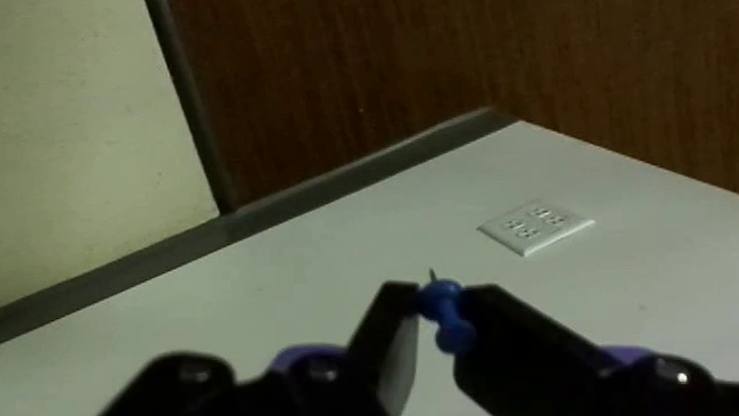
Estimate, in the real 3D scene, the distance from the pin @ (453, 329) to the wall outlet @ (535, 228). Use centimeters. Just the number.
108
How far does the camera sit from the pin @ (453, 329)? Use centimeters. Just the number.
16
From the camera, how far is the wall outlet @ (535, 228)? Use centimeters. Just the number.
122
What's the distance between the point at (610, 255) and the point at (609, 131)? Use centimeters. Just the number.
81
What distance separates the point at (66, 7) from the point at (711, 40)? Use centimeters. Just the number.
135
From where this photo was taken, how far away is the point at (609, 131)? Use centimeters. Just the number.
187
